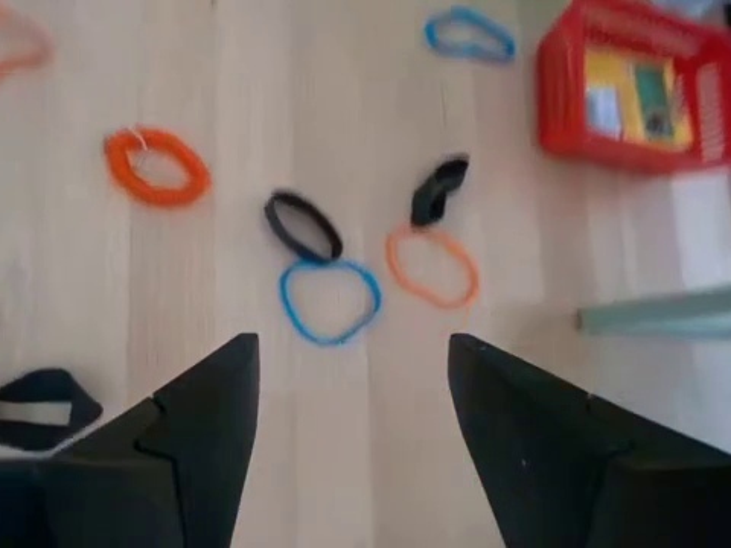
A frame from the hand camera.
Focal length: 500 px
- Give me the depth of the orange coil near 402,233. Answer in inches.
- Looks like 12.9 in.
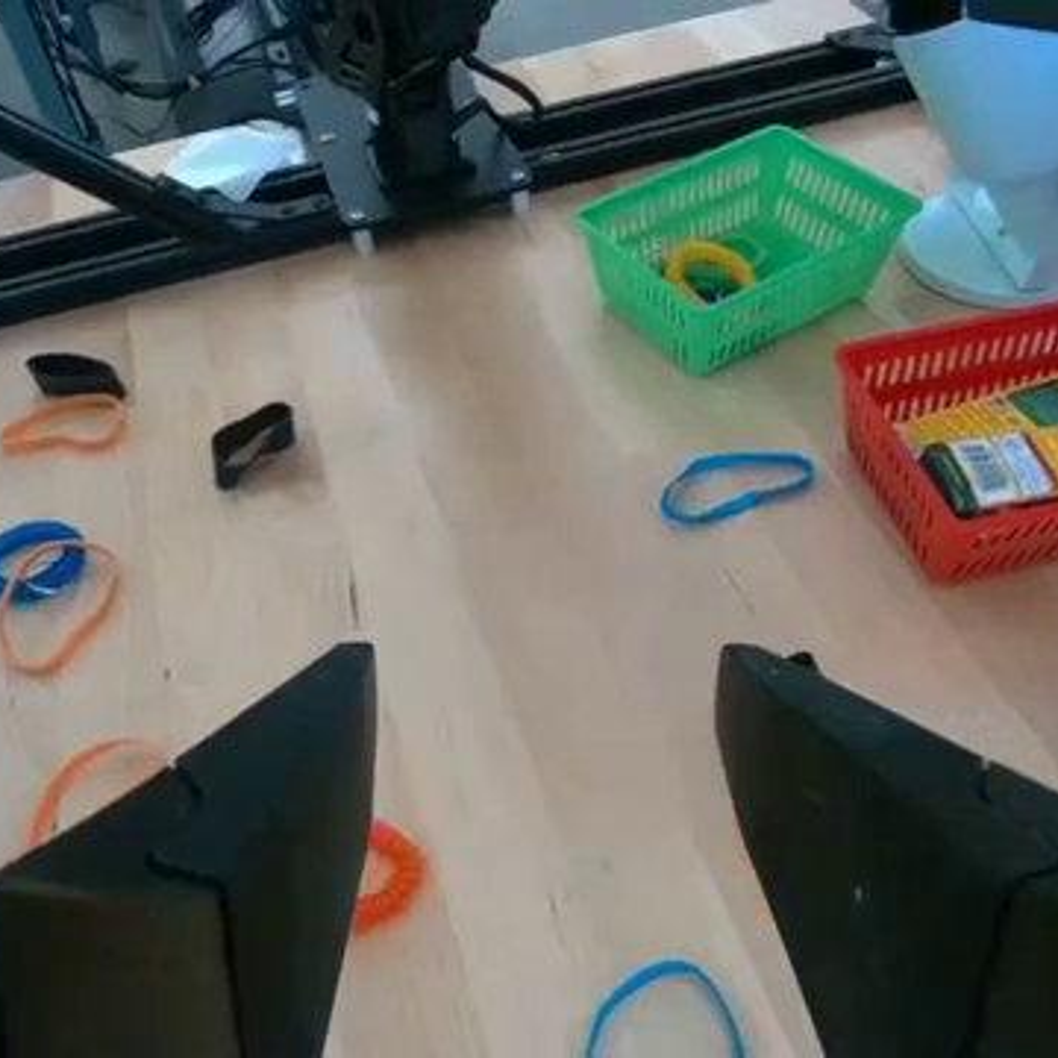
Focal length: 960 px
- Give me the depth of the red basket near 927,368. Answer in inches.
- Looks like 17.6 in.
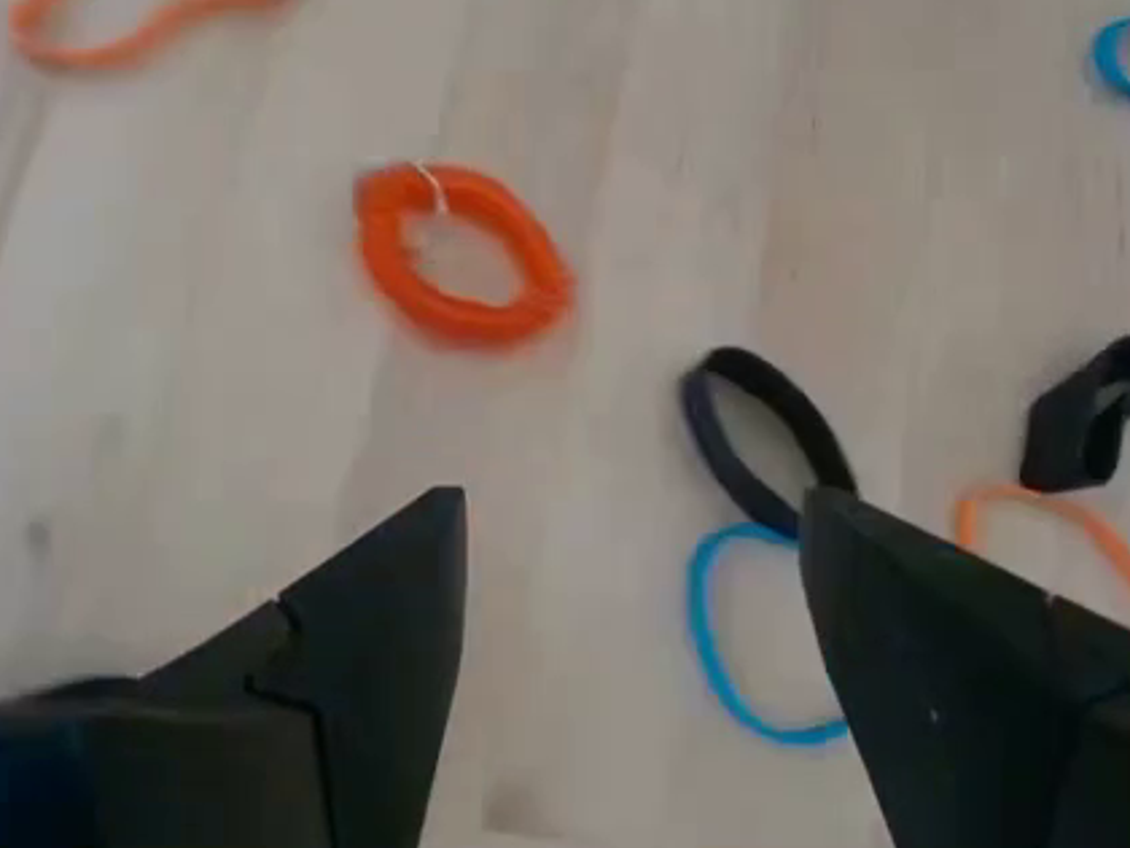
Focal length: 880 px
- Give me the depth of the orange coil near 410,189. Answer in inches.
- Looks like 8.8 in.
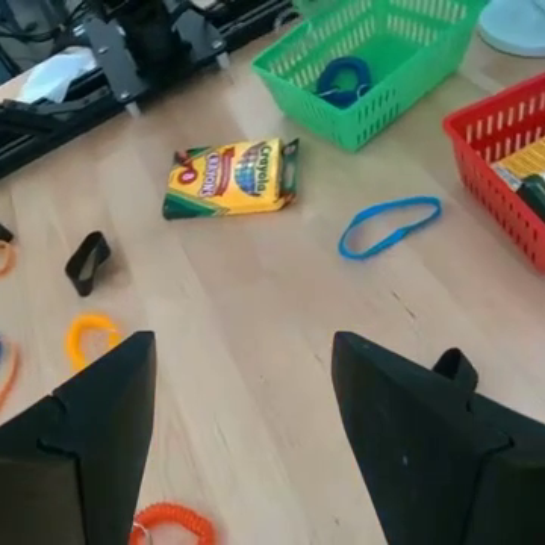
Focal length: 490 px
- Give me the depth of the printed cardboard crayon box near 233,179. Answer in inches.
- Looks like 16.1 in.
